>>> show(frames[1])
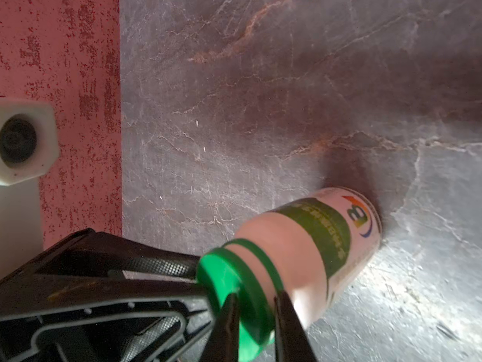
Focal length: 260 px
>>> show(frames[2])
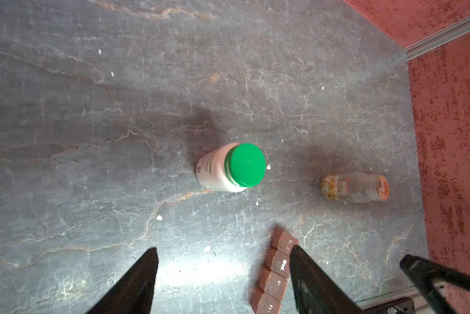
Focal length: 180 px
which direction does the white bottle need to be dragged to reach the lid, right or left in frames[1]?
left
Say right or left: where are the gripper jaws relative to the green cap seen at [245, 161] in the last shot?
left
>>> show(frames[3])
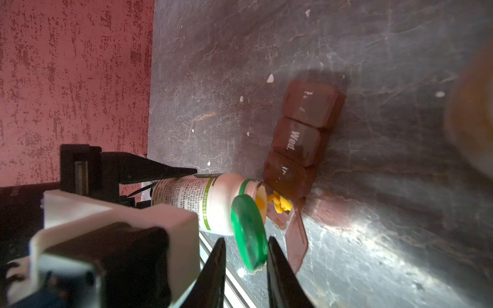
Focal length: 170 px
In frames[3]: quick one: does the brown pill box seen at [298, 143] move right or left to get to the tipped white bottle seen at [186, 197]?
left
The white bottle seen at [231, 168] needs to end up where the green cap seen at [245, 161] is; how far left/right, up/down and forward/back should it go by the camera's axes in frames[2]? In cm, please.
1.3 to the right, then 0.5 up, then 0.6 forward
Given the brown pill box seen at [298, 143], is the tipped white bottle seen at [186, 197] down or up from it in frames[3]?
down
